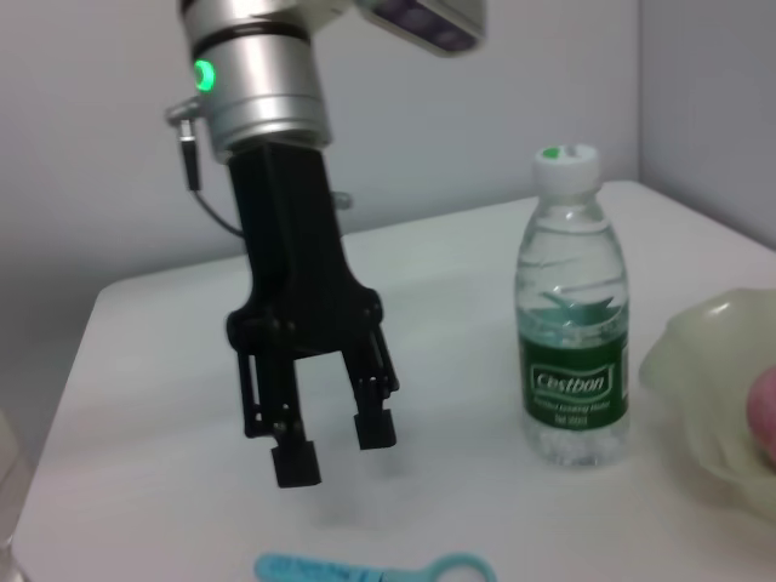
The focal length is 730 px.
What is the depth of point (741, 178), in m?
0.671
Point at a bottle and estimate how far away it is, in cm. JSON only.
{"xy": [572, 278], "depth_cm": 37.0}
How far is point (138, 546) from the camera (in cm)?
40.8
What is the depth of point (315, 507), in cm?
41.8
